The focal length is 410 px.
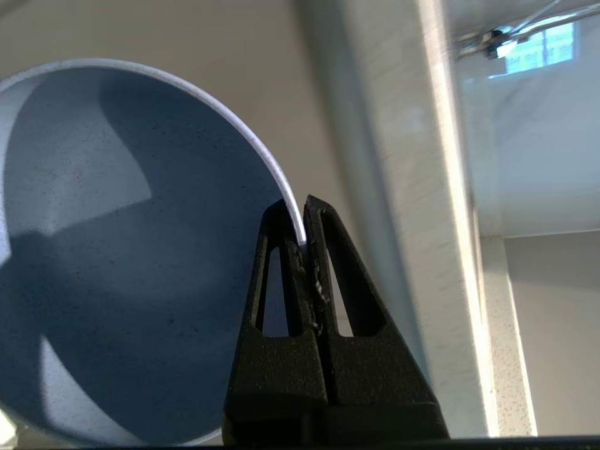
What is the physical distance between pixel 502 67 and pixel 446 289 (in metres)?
0.491

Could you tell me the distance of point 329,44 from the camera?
0.722ft

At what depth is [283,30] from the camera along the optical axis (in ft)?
0.738

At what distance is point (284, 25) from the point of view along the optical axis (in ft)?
0.733

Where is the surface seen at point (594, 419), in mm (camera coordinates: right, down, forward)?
(348, 231, 502)

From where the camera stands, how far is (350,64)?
0.726 ft

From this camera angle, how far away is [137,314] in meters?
0.170

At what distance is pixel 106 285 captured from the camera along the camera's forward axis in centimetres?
16.8

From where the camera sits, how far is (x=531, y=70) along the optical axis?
0.631 meters

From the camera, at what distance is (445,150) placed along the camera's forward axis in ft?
0.777

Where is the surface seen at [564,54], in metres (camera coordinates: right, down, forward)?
(0.377, -0.244, 0.609)

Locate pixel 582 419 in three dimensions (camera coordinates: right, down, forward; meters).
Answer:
(0.336, 0.233, 0.504)

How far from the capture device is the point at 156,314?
17.1 centimetres
